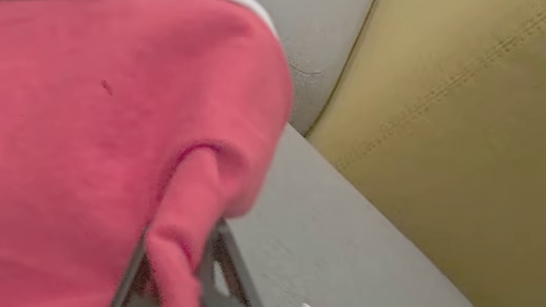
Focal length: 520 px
Estimate, in the real 3D scene, the distance from the point at (336, 225) to the point at (295, 237). Use a full sentence.
=> As the crow flies, the point at (336, 225) to the point at (295, 237) is 5.1 centimeters.
Which object lies further away from the lens, the point at (295, 237) or the point at (32, 87)? Use a full sentence.
=> Of the point at (295, 237) and the point at (32, 87), the one with the larger depth is the point at (295, 237).
Estimate the camera's range to the point at (392, 112). Use a full sentence.
=> The point at (392, 112) appears at a camera distance of 49.6 centimeters.
